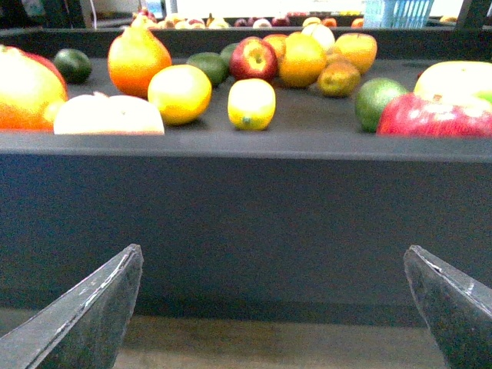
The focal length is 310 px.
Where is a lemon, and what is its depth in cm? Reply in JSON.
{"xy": [251, 104], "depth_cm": 34.8}
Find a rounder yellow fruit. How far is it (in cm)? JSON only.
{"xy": [178, 94], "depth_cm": 35.8}
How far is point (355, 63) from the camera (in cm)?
56.7
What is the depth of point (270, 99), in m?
0.363
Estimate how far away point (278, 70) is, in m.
0.528
